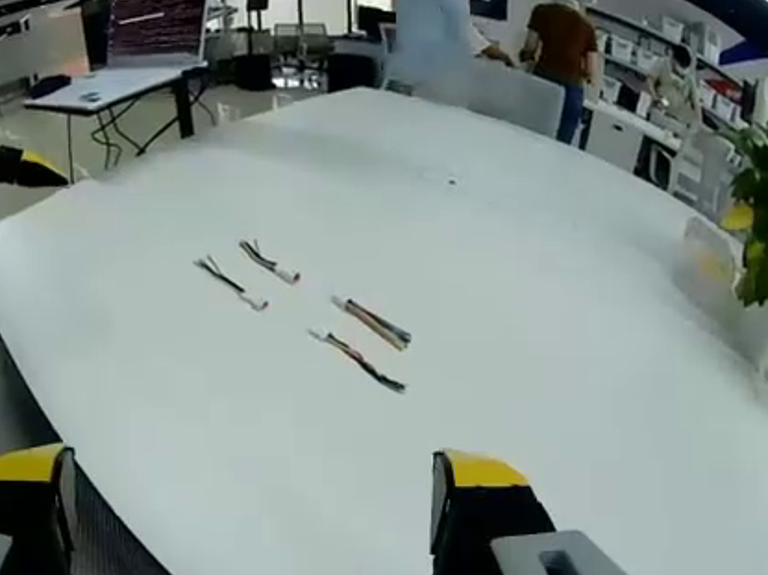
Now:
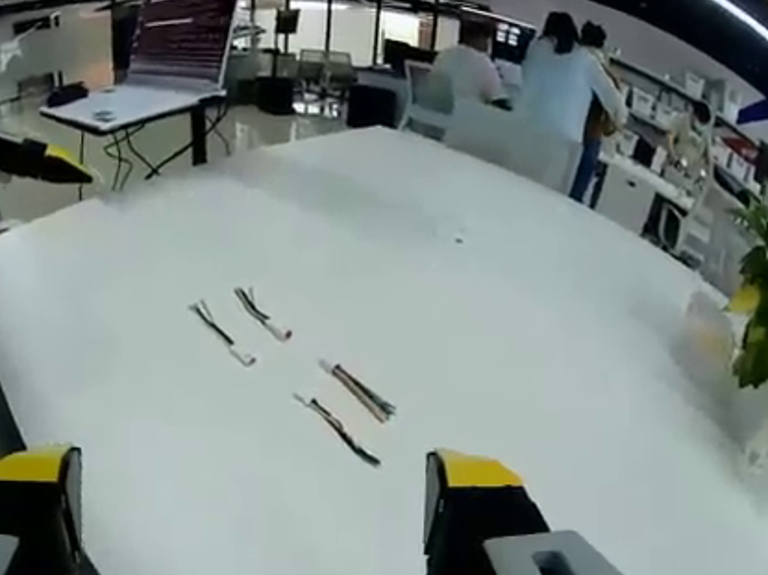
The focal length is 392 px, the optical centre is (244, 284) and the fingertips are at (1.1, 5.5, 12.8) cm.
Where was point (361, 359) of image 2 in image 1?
[371, 293]
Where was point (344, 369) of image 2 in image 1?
[356, 303]
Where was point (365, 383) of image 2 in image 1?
[379, 315]
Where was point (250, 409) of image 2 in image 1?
[267, 349]
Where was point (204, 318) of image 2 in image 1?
[211, 271]
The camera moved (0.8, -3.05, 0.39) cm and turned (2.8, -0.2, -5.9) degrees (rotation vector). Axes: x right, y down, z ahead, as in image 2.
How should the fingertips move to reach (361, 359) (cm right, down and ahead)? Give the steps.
In image 1: (371, 293)
Lens distortion: too large to triangulate
Depth by eye: about 34.0 cm
Right of the camera: about 10.6 cm
Down from the camera: about 6.8 cm
From the fingertips = (right, down, depth) - fingertips = (10.6, 6.8, 34.0) - (1.1, 5.5, 12.8) = (9.5, 1.3, 21.2) cm
Between the fingers? no
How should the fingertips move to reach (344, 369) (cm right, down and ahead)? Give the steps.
In image 1: (356, 303)
Lens distortion: too large to triangulate
Depth by eye: about 33.2 cm
Right of the camera: about 8.8 cm
Down from the camera: about 7.5 cm
From the fingertips = (right, down, depth) - fingertips = (8.8, 7.5, 33.2) - (1.1, 5.5, 12.8) = (7.7, 2.0, 20.4) cm
Between the fingers? no
